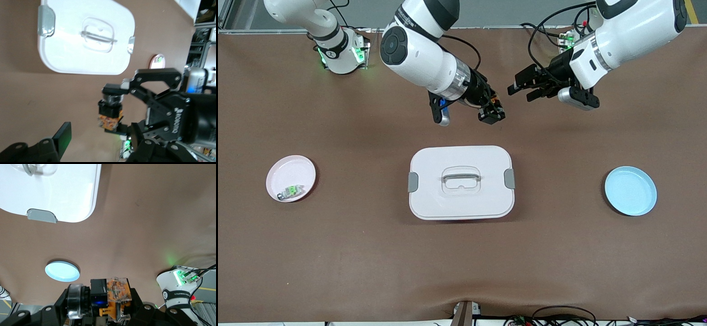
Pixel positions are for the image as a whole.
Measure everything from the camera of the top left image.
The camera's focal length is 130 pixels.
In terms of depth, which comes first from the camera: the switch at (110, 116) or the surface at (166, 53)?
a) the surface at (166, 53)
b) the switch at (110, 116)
b) the switch at (110, 116)
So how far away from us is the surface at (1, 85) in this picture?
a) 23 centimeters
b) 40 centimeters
b) 40 centimeters
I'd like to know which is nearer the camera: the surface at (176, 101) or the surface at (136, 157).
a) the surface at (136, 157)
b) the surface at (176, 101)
a) the surface at (136, 157)
